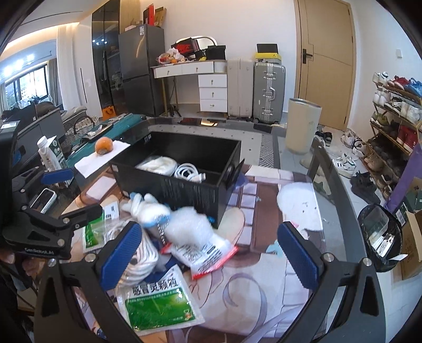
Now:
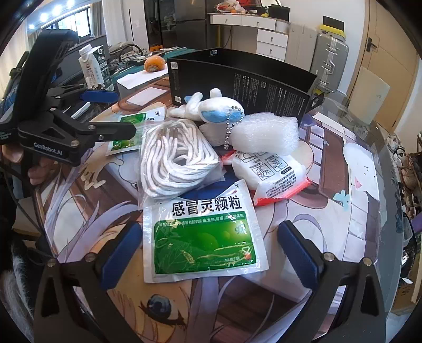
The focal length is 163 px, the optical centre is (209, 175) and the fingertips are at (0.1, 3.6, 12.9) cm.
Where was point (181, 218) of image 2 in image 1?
[139, 296]
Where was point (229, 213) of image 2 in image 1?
[169, 290]
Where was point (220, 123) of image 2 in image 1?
[155, 227]
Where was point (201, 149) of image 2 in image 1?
[145, 249]
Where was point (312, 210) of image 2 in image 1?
[246, 268]
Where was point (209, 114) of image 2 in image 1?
[144, 225]
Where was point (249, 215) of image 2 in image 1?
[184, 289]
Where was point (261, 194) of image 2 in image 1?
[194, 272]
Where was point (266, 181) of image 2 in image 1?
[195, 263]
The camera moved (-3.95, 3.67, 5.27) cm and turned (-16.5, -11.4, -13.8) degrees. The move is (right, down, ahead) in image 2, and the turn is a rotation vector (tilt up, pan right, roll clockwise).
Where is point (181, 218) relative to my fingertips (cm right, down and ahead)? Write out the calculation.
In image 1: (139, 296)
Lens distortion: too large to triangulate
Estimated depth ≈ 11.0 cm
Right of the camera = (x - centre x) × depth / focal length = (181 - 209) × 11.0 / 163 = -1.9 cm
Down from the camera = (y - centre y) × depth / focal length = (218 - 175) × 11.0 / 163 = 2.9 cm
Offset = (right, down, depth) - fingertips = (-1.9, 2.9, 11.0) - (0.1, 3.6, 12.9) = (-2.0, -0.7, -1.9) cm
Between the fingers? maybe
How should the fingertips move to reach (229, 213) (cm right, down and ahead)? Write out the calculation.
In image 1: (169, 290)
Lens distortion: too large to triangulate
Estimated depth ≈ 11.2 cm
Right of the camera = (x - centre x) × depth / focal length = (229 - 209) × 11.2 / 163 = 1.4 cm
Down from the camera = (y - centre y) × depth / focal length = (213 - 175) × 11.2 / 163 = 2.6 cm
Offset = (right, down, depth) - fingertips = (1.4, 2.6, 11.2) - (0.1, 3.6, 12.9) = (1.3, -1.0, -1.7) cm
Between the fingers? maybe
